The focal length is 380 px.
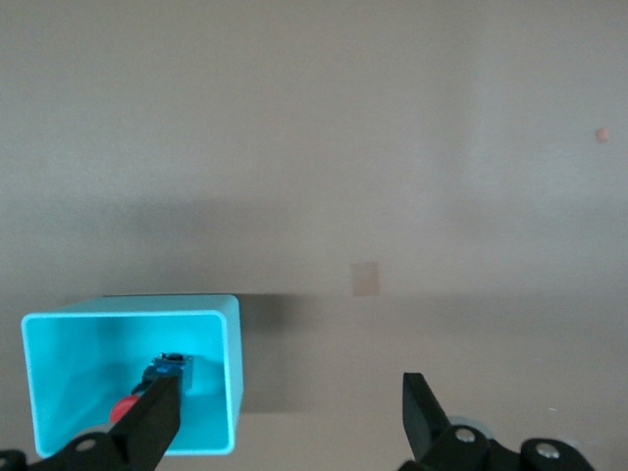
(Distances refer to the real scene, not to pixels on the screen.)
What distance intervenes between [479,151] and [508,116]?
3.6 centimetres

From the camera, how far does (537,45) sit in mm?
299

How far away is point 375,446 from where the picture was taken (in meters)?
0.342

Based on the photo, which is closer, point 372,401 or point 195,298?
point 195,298

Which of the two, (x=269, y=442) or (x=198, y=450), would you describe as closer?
(x=198, y=450)

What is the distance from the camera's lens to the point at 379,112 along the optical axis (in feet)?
1.004

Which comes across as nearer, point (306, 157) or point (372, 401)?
point (306, 157)

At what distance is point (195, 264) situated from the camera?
0.322 m

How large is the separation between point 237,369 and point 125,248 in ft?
0.457

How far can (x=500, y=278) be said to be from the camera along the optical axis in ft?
1.057

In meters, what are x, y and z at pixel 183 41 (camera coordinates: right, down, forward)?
(-0.106, -0.158, 0.300)

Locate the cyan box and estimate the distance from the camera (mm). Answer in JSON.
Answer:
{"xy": [79, 354], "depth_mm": 307}

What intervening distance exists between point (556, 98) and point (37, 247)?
0.448 m

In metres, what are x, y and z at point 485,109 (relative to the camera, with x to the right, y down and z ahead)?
(0.136, -0.105, 0.305)

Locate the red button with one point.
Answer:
[123, 408]

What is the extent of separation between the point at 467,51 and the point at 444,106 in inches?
1.79

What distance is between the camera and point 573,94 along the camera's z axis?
0.303m

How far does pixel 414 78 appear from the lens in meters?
0.302

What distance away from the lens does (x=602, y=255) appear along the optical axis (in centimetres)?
31.9
